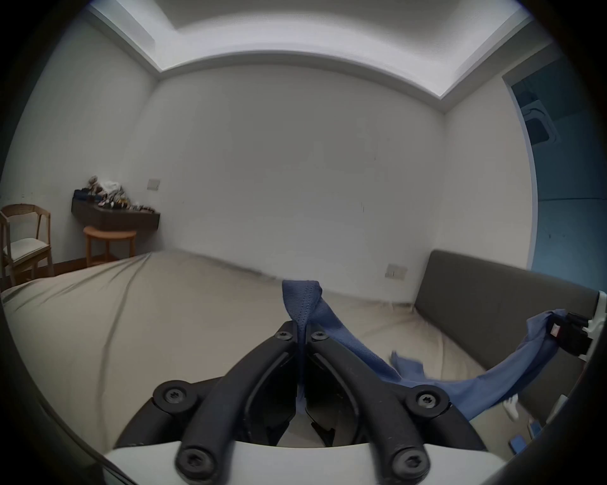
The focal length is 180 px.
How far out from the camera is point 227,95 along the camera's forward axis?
1127 millimetres

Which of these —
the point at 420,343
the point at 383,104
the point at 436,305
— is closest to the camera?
the point at 420,343

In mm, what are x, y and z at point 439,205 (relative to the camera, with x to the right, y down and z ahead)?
(1101, -313, 1174)

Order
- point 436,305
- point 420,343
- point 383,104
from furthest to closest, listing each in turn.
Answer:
1. point 383,104
2. point 436,305
3. point 420,343

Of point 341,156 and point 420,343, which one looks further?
point 341,156

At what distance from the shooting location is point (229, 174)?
1195 mm

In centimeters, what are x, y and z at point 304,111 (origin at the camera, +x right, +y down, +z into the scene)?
(0.3, -100.7, 113.8)

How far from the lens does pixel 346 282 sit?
4.094ft

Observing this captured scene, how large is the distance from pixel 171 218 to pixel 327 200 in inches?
50.33

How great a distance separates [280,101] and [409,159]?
1.114 m

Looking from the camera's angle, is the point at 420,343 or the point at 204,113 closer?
the point at 420,343

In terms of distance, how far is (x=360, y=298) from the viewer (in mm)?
1235

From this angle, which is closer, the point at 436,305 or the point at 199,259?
the point at 436,305

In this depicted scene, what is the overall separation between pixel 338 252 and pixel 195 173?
1.267 m

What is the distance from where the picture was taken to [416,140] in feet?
3.717

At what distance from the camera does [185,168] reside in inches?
47.11

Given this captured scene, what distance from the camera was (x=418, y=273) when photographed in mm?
1227

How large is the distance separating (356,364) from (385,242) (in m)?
1.285

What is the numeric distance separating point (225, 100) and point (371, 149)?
1.299 meters

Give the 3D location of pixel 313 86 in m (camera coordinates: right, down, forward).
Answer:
(0.081, -1.298, 1.109)

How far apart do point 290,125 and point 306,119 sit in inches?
5.17

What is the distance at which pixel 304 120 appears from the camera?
45.09 inches

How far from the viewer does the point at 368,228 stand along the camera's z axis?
120.8 centimetres
